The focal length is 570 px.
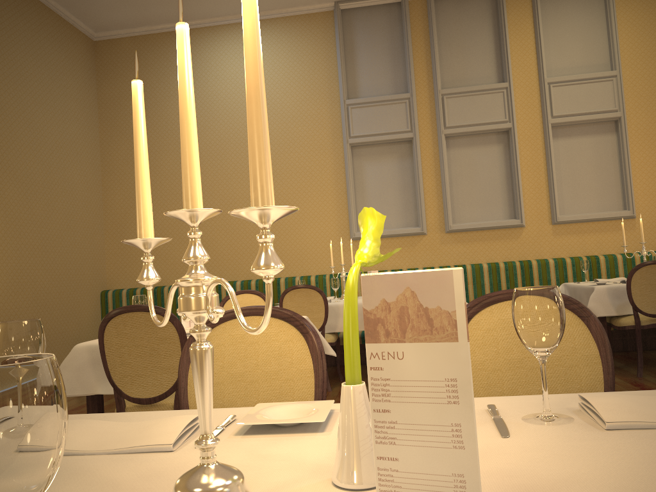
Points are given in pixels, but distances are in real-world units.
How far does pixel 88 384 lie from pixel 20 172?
3.94 meters

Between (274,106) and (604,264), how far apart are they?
447 centimetres

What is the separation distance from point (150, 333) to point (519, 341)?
1767 millimetres

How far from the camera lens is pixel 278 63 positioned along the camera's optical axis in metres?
7.39

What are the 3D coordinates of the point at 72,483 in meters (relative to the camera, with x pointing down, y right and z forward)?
(0.35, -0.37, 0.83)

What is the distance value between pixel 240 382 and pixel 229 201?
5.95 meters

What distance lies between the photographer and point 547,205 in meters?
6.89

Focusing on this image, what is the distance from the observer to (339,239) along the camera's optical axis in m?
7.19

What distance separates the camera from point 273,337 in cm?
165

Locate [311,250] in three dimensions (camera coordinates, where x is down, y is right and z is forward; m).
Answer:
(0.05, -0.21, 7.23)

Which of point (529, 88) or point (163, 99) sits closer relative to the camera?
point (529, 88)

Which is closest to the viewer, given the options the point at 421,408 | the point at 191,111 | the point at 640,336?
the point at 421,408

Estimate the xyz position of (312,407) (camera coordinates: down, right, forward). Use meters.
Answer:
(0.31, -0.03, 1.10)

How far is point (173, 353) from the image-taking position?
2673 mm

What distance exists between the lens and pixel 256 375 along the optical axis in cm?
162

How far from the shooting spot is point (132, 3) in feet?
22.8

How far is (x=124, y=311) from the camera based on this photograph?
264 centimetres

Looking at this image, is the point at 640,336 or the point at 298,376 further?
the point at 640,336

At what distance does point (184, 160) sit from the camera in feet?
2.25

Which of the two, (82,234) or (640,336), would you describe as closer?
(640,336)

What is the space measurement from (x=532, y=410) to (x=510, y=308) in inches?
22.5

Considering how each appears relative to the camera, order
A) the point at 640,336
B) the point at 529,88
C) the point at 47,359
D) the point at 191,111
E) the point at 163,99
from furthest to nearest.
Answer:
the point at 163,99, the point at 529,88, the point at 640,336, the point at 191,111, the point at 47,359

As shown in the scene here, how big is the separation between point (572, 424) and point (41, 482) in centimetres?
81
